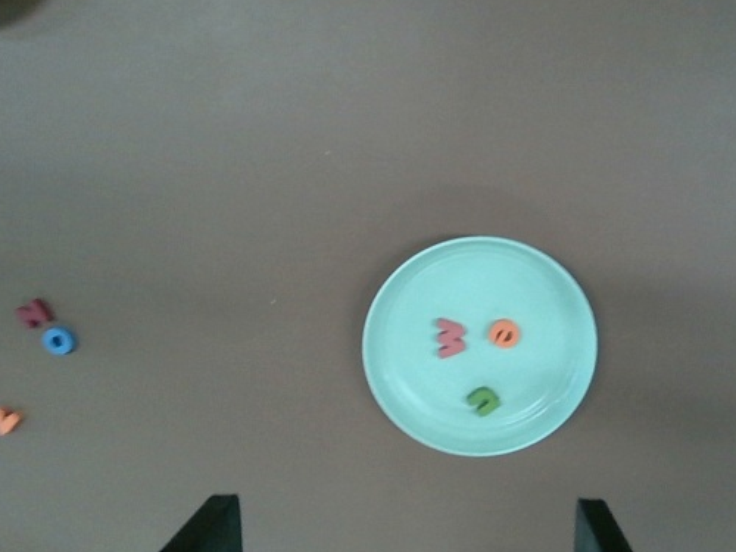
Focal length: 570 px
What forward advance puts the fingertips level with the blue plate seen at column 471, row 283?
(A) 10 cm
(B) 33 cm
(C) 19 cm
B

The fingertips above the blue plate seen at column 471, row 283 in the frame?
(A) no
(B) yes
A

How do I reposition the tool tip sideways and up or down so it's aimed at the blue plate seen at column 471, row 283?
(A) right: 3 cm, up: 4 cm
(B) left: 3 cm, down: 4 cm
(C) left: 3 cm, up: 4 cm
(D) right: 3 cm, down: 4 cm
A

